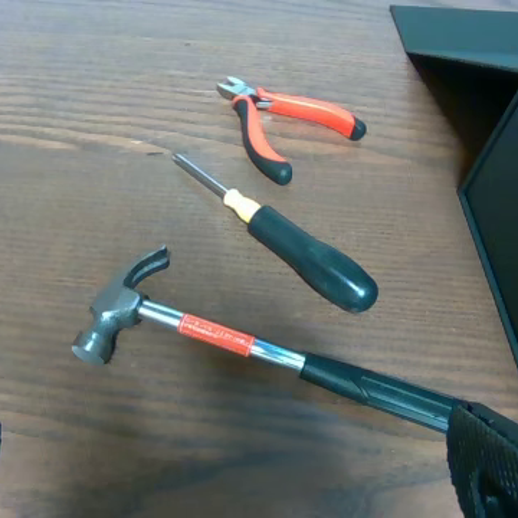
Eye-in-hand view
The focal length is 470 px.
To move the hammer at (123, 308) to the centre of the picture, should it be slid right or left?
Right.

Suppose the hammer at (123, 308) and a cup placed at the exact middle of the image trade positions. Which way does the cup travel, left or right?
Left.

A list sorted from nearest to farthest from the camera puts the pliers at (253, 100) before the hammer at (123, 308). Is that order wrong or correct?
Wrong.

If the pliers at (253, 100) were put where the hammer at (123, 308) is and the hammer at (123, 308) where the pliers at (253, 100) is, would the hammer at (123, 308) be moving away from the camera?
Yes.

